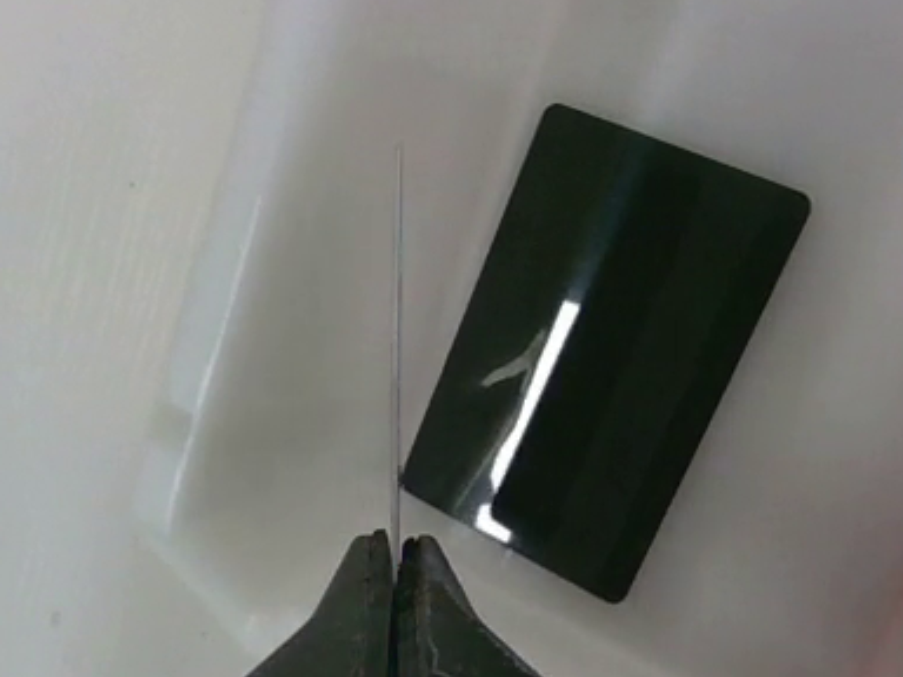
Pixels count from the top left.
Planning a pinch grasp: is the black card narrower than the 4.2 cm finger gap? Return JSON.
Answer:
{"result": false}
In the real world, how long is the black card? I need it in centimetres. Return JSON.
Answer:
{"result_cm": 8.6}
How far is the black card from where the picture was taken? I need it in centimetres. Return JSON.
Answer:
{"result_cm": 20.1}
